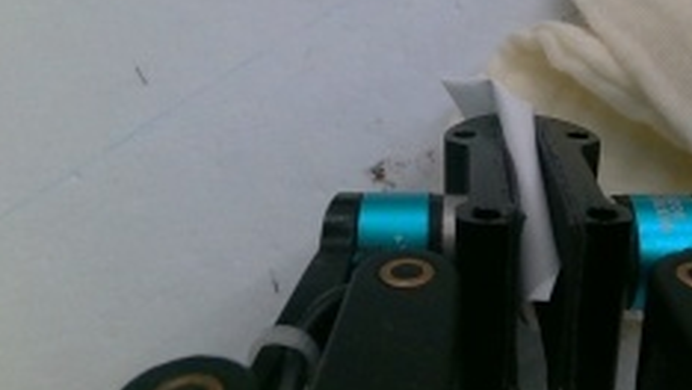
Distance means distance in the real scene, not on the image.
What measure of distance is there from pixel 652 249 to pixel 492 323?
0.021 meters

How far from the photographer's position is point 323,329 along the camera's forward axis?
0.247ft

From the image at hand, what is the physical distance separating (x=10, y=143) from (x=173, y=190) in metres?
0.038

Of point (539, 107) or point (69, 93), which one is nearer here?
point (539, 107)

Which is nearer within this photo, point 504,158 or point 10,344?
point 504,158

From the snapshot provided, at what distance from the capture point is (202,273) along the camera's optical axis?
122 mm

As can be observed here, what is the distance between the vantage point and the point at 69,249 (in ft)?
0.423

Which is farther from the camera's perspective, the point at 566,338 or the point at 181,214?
the point at 181,214

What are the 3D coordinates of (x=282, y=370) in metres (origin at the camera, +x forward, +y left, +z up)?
(0.067, 0.006, -0.017)

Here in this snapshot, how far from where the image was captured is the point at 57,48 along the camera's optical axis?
0.495 ft

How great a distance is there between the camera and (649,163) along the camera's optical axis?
0.095 meters

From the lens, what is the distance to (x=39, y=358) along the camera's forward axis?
121mm

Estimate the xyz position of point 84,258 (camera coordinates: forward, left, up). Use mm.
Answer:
(128, 47, -11)

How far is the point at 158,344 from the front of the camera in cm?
11.8

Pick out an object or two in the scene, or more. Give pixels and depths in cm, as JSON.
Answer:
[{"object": "white tag", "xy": [477, 96], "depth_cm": 11.2}]

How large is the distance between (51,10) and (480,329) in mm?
129

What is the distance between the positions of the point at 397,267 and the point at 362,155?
0.055m

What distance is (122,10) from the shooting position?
0.153 m
